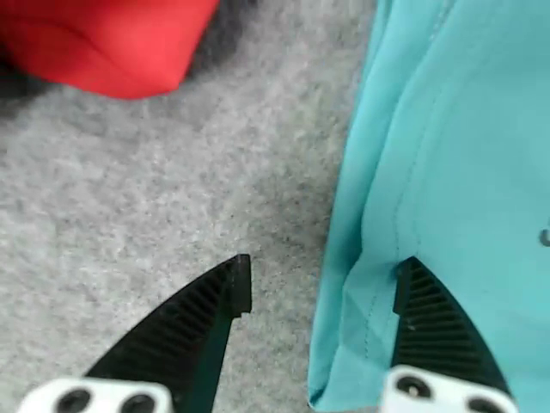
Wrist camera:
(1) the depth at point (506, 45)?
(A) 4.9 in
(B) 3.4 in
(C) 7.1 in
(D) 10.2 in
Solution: A
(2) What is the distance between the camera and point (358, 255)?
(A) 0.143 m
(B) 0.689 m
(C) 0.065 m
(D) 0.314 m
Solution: A
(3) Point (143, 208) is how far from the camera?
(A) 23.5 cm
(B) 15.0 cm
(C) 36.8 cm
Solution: B
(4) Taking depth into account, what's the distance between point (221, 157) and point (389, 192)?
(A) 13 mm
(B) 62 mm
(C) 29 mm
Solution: B
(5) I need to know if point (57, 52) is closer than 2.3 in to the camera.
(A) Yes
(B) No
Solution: B
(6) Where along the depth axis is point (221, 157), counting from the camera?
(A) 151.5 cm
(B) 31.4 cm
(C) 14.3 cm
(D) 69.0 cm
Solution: C
